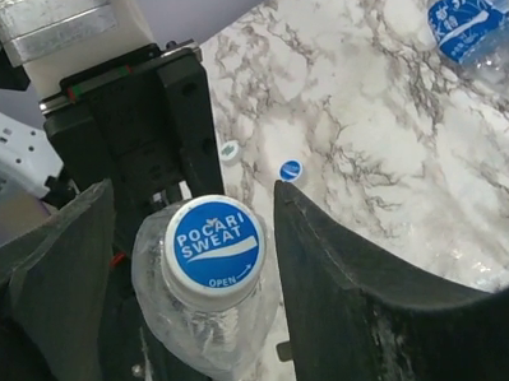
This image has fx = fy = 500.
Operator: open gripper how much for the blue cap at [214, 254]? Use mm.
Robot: Just about 27 mm.
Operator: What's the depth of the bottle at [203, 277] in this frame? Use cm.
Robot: I'd say 13.5 cm.
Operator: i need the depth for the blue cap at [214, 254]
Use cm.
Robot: Maybe 13.7 cm.
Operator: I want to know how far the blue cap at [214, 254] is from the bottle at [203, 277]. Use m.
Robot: Roughly 0.007 m.
